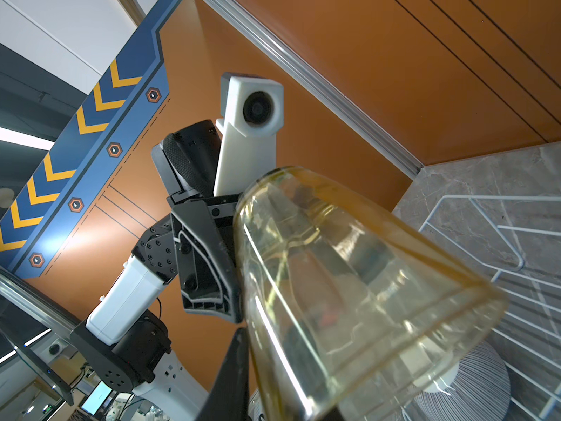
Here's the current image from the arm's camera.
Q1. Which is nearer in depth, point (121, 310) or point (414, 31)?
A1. Point (121, 310).

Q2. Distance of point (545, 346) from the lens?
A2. Approx. 27.5 cm.

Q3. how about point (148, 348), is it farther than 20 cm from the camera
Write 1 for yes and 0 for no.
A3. 1

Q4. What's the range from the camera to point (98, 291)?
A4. Approx. 72.7 cm.

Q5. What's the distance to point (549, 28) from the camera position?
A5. Approx. 31.9 cm.

